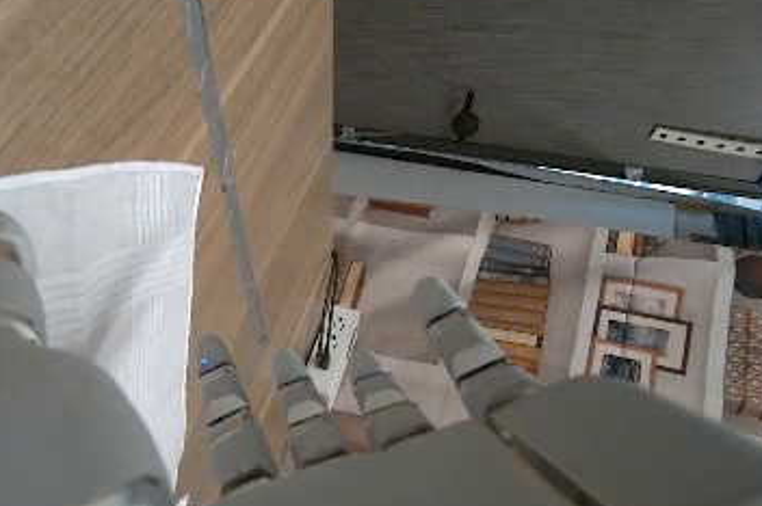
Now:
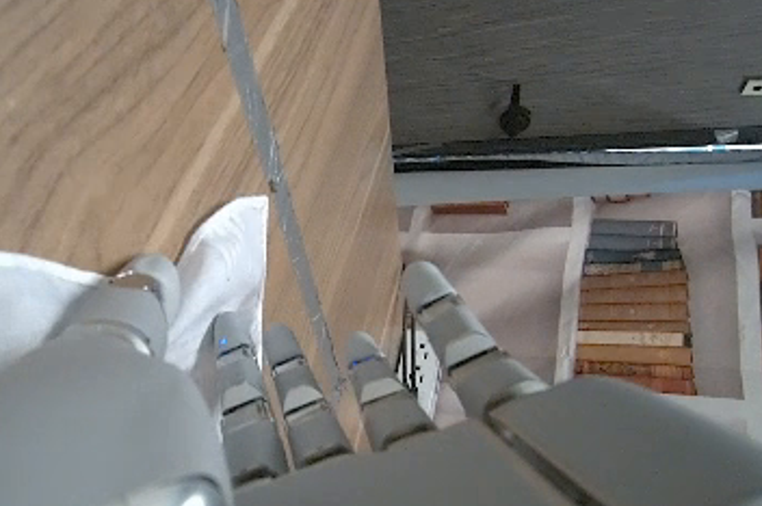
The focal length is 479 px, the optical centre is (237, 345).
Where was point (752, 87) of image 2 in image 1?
[659, 134]
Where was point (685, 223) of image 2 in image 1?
[558, 249]
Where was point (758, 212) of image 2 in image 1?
[610, 249]
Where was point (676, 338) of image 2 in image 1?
[532, 339]
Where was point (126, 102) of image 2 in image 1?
[132, 134]
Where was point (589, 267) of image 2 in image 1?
[482, 272]
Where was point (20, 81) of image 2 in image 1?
[75, 127]
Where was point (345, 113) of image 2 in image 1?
[290, 127]
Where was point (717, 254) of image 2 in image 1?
[574, 277]
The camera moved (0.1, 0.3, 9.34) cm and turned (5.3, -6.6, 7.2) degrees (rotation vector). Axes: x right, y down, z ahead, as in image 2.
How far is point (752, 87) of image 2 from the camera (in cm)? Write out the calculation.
Same point in image 1: (659, 134)
Lens distortion: small, but non-square pixels can throw off triangulation
Depth ≈ 139.6 cm
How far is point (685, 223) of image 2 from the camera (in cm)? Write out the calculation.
Same point in image 1: (558, 249)
Lens distortion: small, but non-square pixels can throw off triangulation
Depth ≈ 62.2 cm
